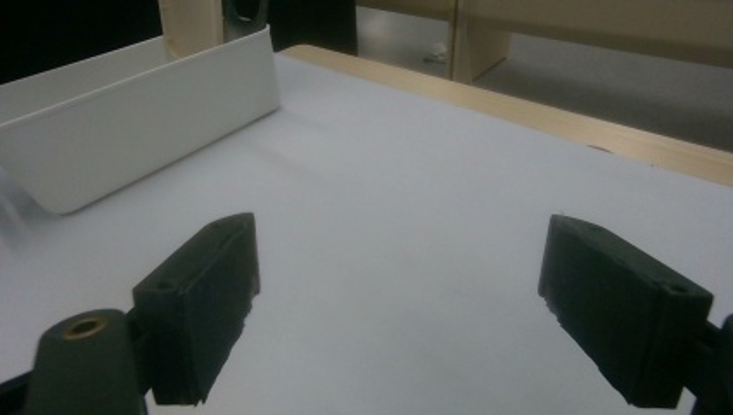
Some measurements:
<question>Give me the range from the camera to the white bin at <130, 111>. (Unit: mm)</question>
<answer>It's about 337 millimetres away.</answer>
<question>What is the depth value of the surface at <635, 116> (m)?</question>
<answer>Roughly 1.658 metres from the viewpoint.</answer>
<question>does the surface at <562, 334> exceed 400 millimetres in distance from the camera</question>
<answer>nope</answer>
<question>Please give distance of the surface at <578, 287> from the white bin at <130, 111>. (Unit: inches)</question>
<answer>About 14.9 inches, straight-line.</answer>
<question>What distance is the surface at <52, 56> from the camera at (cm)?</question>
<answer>The surface at <52, 56> sits about 79.3 centimetres away.</answer>
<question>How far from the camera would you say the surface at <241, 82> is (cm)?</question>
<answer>Estimated at 40.6 centimetres.</answer>
